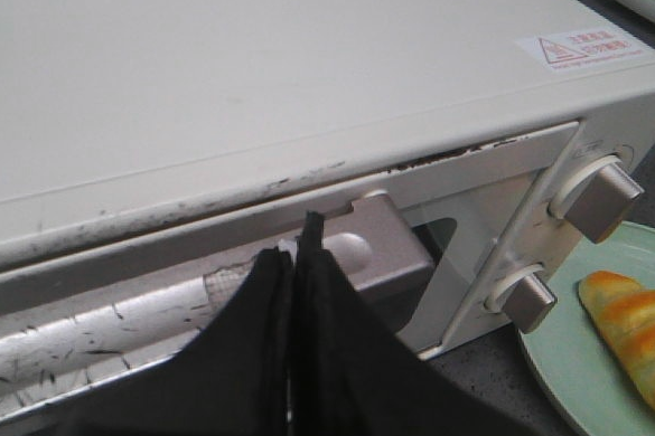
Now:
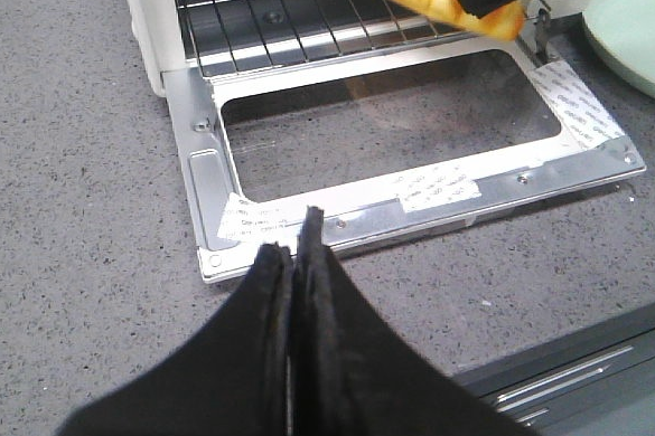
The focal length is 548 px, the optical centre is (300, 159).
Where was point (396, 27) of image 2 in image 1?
hidden
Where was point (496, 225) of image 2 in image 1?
out of view
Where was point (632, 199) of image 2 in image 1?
out of view
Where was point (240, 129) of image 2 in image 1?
out of view
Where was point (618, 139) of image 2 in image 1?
out of view
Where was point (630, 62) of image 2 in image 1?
[589, 403]
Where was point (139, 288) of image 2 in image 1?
out of view
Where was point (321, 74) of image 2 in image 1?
out of view
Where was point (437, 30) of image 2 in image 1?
hidden
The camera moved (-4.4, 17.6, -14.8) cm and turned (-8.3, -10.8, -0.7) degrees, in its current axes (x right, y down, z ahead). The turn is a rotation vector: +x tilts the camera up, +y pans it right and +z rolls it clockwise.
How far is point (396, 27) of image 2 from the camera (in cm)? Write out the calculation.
In image 1: hidden, so can't triangulate
Estimated depth ≈ 41.6 cm
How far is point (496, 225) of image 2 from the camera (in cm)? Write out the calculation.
In image 1: out of view, so can't triangulate
Estimated depth ≈ 35.7 cm
